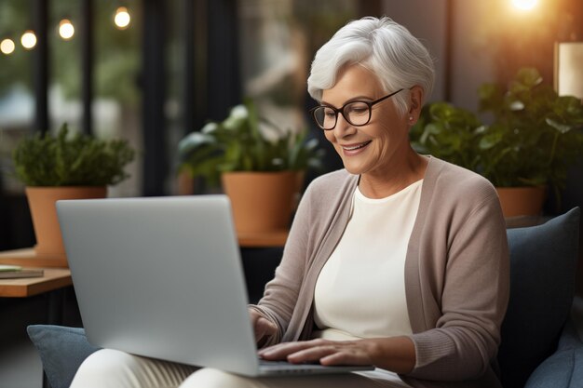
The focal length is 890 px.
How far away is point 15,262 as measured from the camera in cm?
279

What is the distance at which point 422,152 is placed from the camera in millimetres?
2875

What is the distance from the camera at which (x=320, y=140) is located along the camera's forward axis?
625cm

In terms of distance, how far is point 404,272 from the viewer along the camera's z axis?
6.28 ft

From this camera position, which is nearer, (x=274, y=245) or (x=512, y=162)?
(x=512, y=162)

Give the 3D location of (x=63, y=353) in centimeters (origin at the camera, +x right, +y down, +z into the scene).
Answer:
(-52, 36, 202)

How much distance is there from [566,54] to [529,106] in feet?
1.25

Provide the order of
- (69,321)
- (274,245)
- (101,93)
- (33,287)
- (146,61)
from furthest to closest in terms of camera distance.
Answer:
(146,61) → (101,93) → (274,245) → (69,321) → (33,287)

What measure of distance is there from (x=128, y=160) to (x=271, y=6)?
5.12 metres

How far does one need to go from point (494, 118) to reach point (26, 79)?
6.97ft

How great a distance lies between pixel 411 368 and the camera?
1741 mm

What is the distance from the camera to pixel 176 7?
22.1ft

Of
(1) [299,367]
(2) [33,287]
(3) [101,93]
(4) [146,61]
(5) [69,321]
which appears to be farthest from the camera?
(4) [146,61]

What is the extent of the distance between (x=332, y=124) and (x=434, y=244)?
350 mm

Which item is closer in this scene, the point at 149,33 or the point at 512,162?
the point at 512,162

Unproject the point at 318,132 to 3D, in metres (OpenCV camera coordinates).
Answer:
(0.19, -0.42, 6.05)

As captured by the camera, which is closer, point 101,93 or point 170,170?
point 101,93

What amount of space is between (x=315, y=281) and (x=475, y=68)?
1.92 metres

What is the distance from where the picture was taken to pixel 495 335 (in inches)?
71.5

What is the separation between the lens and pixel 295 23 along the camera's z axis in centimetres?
784

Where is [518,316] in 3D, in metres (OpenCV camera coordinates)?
(0.55, 0.30, 2.19)

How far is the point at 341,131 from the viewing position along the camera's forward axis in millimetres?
1966

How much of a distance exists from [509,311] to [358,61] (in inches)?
29.3
